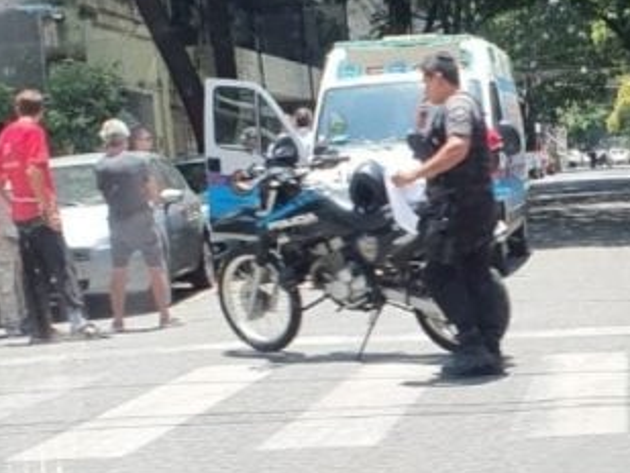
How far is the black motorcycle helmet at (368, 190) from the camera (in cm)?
866.4
